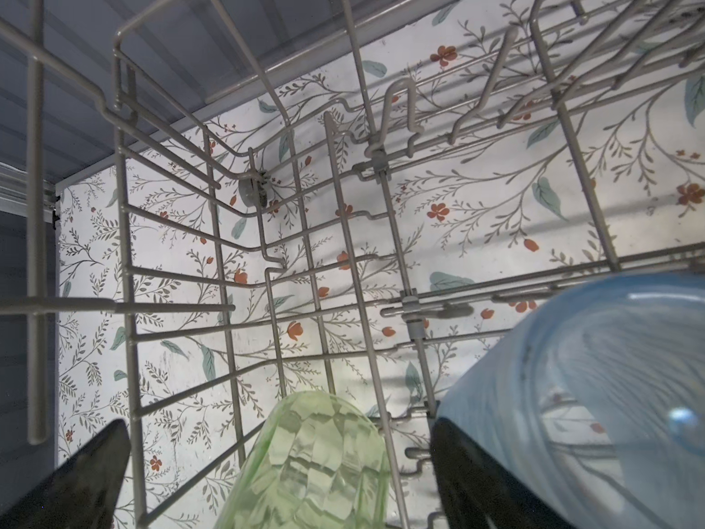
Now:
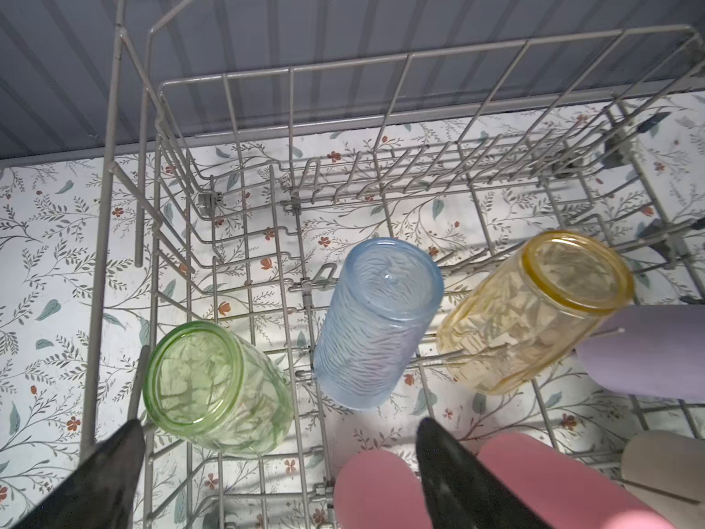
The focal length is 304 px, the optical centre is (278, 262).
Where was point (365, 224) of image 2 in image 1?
[518, 165]
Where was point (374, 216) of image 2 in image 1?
[536, 147]
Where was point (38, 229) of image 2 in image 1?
[98, 250]
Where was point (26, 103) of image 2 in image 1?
[51, 115]
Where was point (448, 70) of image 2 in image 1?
out of view
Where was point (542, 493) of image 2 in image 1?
out of view
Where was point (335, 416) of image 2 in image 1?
hidden
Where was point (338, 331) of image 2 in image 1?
hidden
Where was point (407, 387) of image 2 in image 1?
hidden
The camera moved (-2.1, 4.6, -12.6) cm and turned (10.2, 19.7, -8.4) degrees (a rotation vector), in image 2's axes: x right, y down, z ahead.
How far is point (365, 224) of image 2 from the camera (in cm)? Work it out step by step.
In image 1: (518, 165)
Lens distortion: small
Corrected for the turn = (518, 165) rotated by (-10.2, -19.7, 8.4) degrees = (382, 256)
Parallax in y = 256 - 224 = 32 px
Pixels from centre = 256 - 262 = -6 px
Depth = (focal length · move down - pixels from centre · move ahead) / parallax = (304 · 4.6 - (-6) · (-12.6)) / 32 = (1398.4 - 75.6) / 32 = 1322.8 / 32 = 41.3 cm
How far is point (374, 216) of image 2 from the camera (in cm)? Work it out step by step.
In image 1: (536, 147)
Lens distortion: small, but non-square pixels can throw off triangulation
Estimated depth ≈ 40.6 cm
